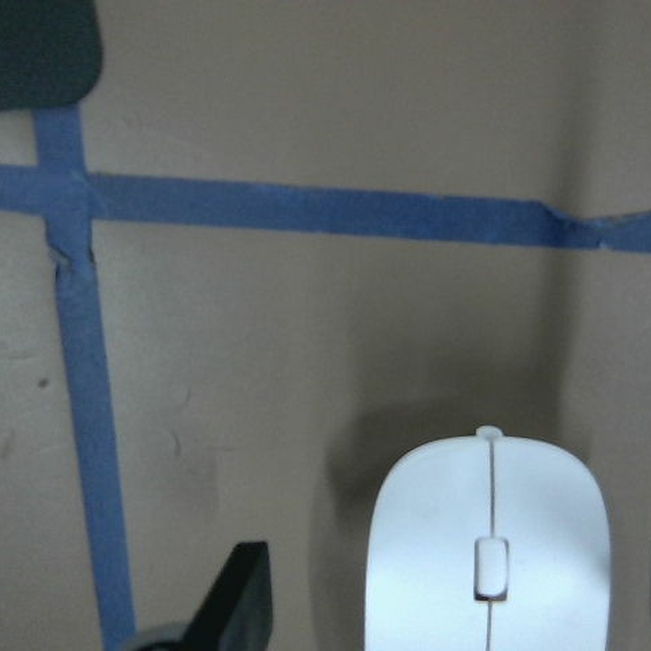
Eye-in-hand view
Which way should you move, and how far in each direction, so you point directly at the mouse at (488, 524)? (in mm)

5 millimetres to the right; 17 millimetres up.

